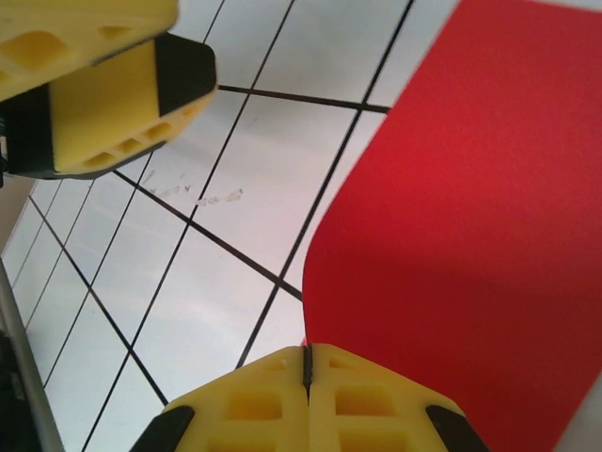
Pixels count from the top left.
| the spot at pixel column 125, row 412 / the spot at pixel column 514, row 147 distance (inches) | 11 |
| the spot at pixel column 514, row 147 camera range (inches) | 5 |
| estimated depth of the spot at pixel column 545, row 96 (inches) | 5 |
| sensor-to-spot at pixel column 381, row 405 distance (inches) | 3 |
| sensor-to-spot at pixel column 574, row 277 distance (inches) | 5 |
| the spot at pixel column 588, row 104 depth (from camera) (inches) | 5 |
